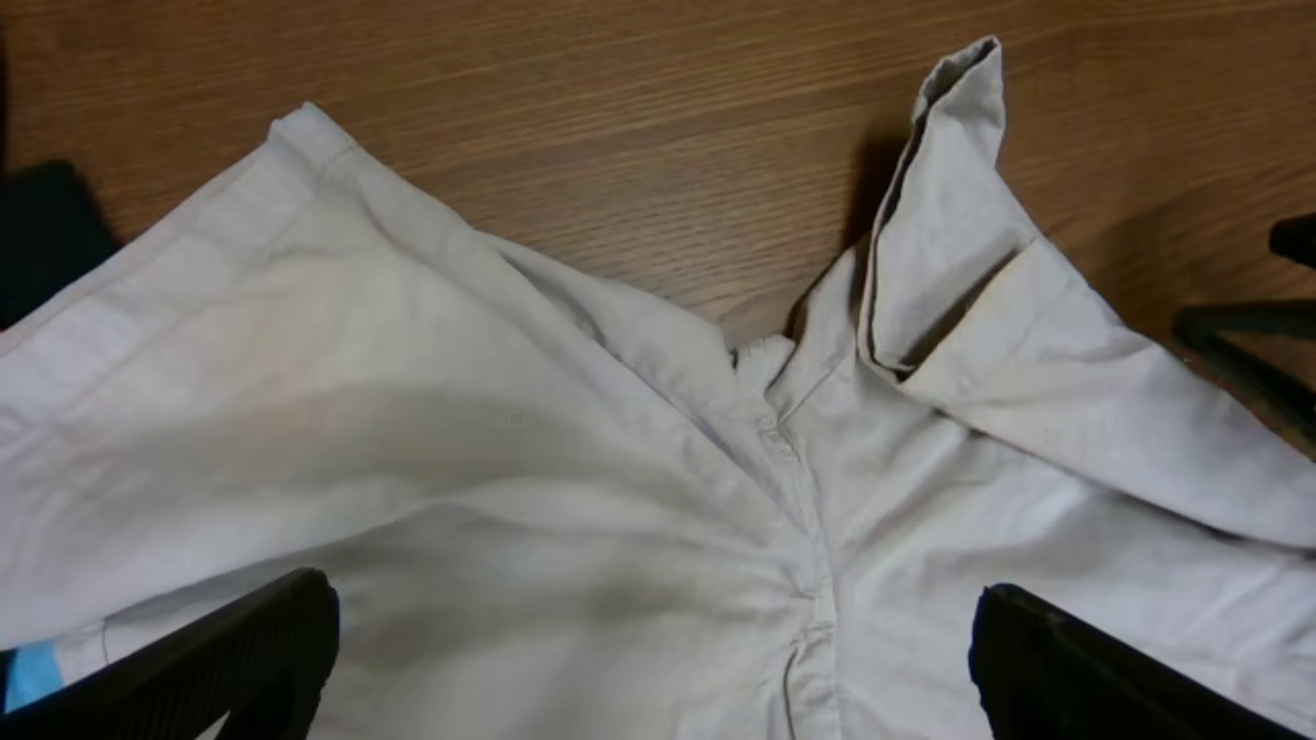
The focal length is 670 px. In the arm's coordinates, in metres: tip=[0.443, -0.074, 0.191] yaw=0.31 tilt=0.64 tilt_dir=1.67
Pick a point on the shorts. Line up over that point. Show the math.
Shorts: at (617, 473)
Going straight down, the gripper lands at: (589, 524)
Gap right in the picture ≈ 0.011 m
Gap up in the picture ≈ 0.022 m
Picture right, in the arm's axes = (cos(yaw), sin(yaw)) = (cos(0.31), sin(0.31)) = (0.952, 0.305)
Picture up, in the arm's axes = (-sin(yaw), cos(yaw)) = (-0.305, 0.952)
Move = gap right × picture right + gap up × picture up = 0.011 × (0.952, 0.305) + 0.022 × (-0.305, 0.952) = (0.004, 0.024) m
Target = tip + move = (0.443, -0.074) + (0.004, 0.024) = (0.447, -0.050) m
Length of the move = √(0.004² + 0.024²) = 0.024 m
Lined up already (within 0.02 m)? 0.024 ≥ 0.02, so no
